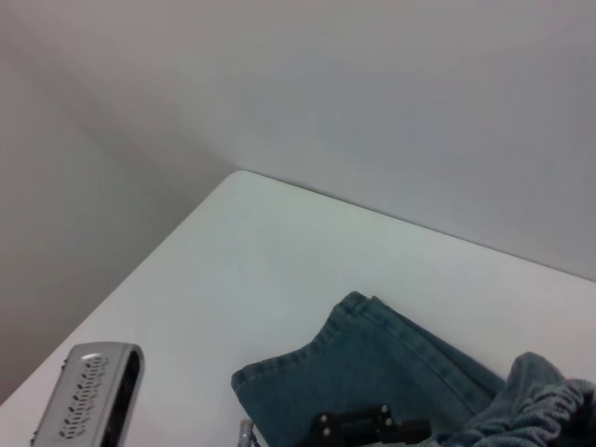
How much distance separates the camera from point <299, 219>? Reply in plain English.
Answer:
The camera is separated from point <299, 219> by 75.4 cm.
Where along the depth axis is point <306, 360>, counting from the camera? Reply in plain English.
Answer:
The scene depth at point <306, 360> is 57.9 cm.
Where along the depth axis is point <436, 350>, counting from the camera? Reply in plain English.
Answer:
The z-distance from the camera to point <436, 350> is 50.7 cm.
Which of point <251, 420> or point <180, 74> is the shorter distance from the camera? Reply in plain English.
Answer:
Looking at point <251, 420> and point <180, 74>, the camera sits closer to point <251, 420>.
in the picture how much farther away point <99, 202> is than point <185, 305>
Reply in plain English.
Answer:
Behind point <185, 305>, at a greater camera distance, sits point <99, 202>, by 78.3 cm.
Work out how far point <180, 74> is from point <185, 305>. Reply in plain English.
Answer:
The 3D distance between point <180, 74> and point <185, 305> comes to 30.5 cm.
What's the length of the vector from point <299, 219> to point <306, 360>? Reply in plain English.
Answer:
The Euclidean distance from point <299, 219> to point <306, 360> measures 22.8 cm.
